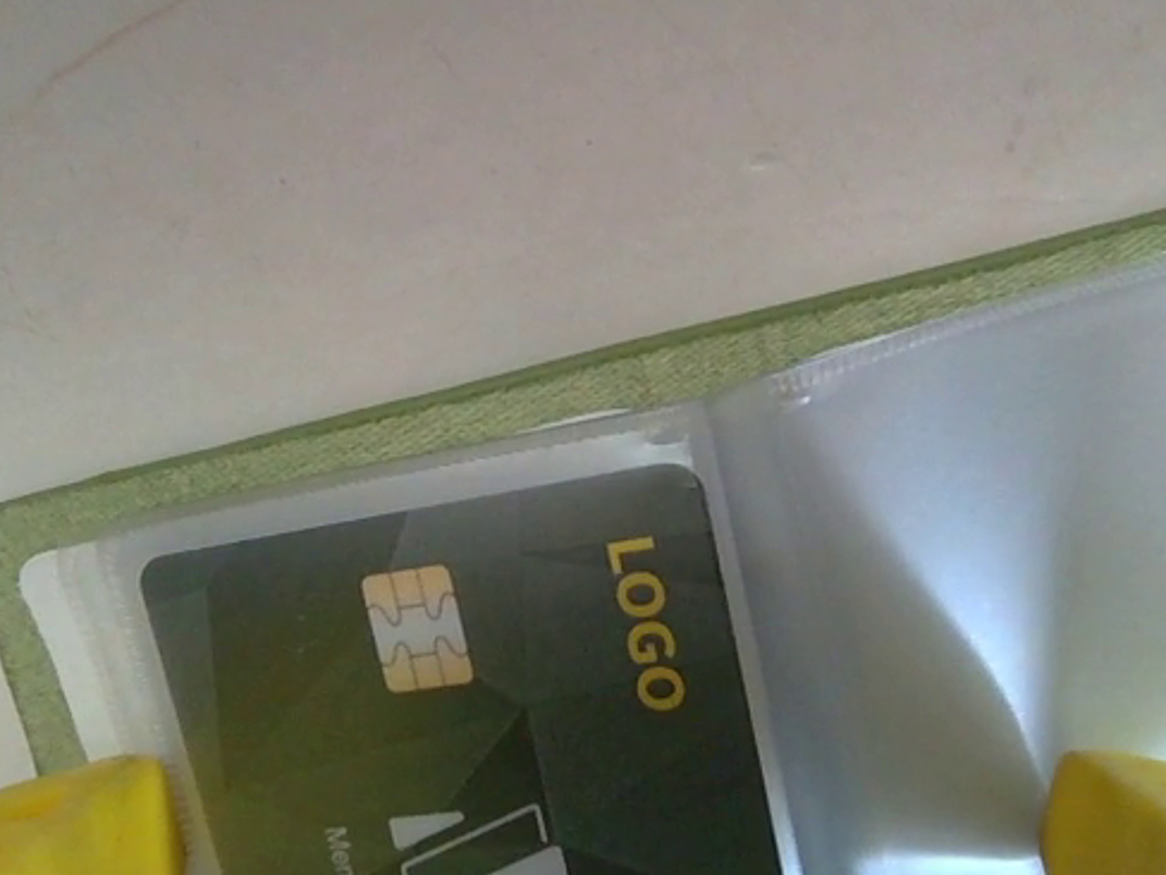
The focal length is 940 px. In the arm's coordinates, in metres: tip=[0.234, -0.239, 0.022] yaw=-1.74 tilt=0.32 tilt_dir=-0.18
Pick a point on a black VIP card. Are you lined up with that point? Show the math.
Black VIP card: at (464, 716)
Going straight down, the gripper lands at: (611, 797)
Gap right in the image ~ -0.015 m
Gap up in the image ~ 0.009 m
Image right, in the arm's axes = (cos(yaw), sin(yaw)) = (cos(-1.74), sin(-1.74)) = (-0.168, -0.986)
Image up, in the arm's axes = (-sin(yaw), cos(yaw)) = (0.986, -0.168)
Move = gap right * image right + gap up * image up = -0.015 * (-0.168, -0.986) + 0.009 * (0.986, -0.168) = (0.011, 0.013) m
Goal = tip + move = (0.234, -0.239) + (0.011, 0.013) = (0.245, -0.226) m
Length of the move = sqrt(0.011**2 + 0.013**2) = 0.017 m
Lined up (within 0.02 m)? 0.017 < 0.02, so yes
